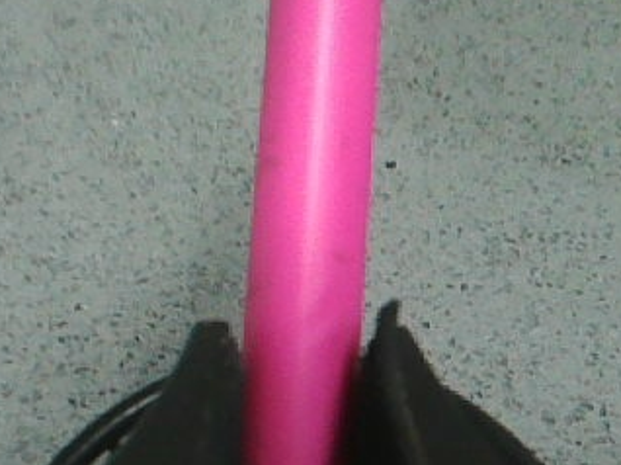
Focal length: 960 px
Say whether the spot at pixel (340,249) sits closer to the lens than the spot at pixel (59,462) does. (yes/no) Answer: Yes
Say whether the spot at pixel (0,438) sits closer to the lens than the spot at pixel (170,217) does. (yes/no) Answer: Yes
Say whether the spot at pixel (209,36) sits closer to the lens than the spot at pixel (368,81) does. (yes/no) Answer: No
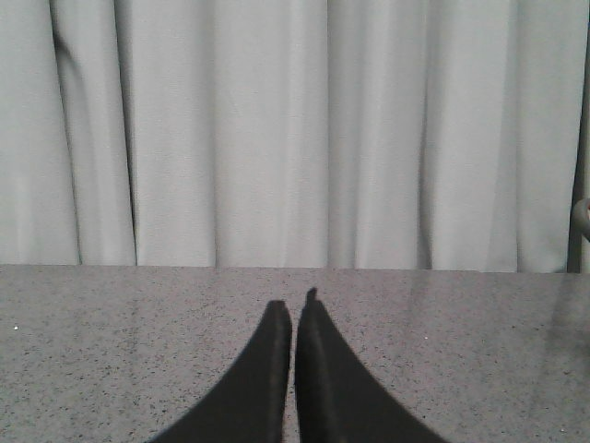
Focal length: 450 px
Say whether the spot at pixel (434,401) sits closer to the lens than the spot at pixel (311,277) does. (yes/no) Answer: Yes
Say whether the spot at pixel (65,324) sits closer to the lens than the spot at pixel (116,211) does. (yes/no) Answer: Yes
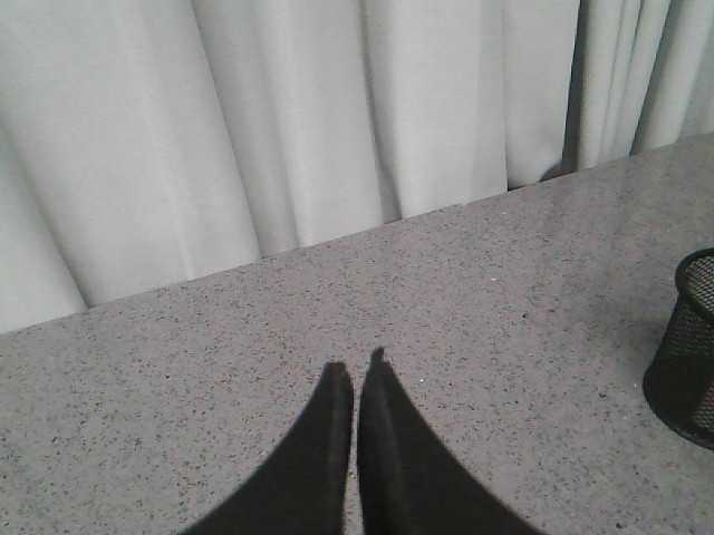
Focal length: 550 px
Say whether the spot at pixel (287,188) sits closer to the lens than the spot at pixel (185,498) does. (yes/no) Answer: No
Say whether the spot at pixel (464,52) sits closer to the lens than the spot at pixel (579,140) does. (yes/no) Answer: Yes
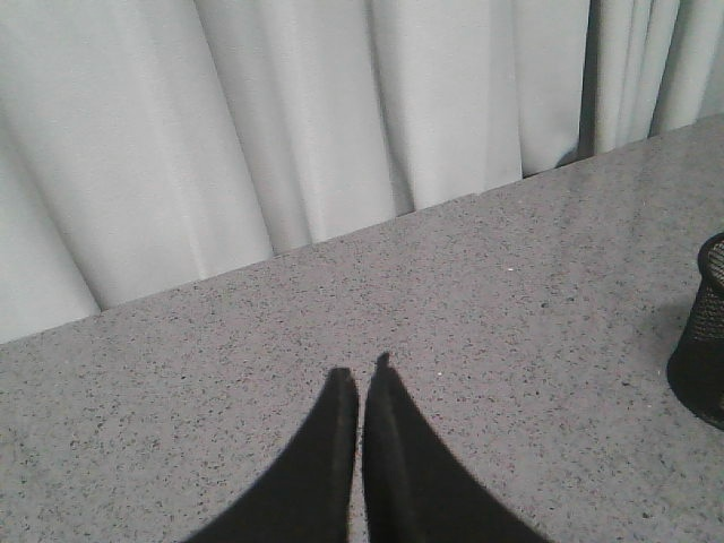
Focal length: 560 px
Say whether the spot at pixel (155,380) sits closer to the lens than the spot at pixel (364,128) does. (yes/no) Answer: Yes
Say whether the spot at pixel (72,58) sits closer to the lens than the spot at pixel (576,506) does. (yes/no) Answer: No
